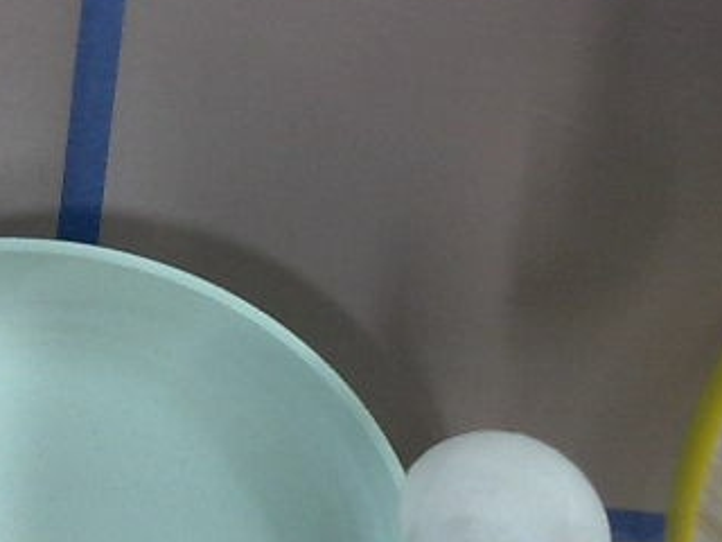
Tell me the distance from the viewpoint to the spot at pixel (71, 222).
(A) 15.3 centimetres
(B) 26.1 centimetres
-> (B) 26.1 centimetres
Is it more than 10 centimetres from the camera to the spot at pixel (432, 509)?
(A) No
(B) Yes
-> (B) Yes
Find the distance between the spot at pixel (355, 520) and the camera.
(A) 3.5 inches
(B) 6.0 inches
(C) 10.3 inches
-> (C) 10.3 inches
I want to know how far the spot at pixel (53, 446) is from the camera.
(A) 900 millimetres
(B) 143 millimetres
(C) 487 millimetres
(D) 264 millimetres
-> (D) 264 millimetres
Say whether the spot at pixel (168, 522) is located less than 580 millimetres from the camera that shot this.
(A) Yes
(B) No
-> (A) Yes
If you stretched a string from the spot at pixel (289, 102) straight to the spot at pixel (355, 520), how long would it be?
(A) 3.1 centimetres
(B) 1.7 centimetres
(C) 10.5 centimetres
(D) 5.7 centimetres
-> (C) 10.5 centimetres
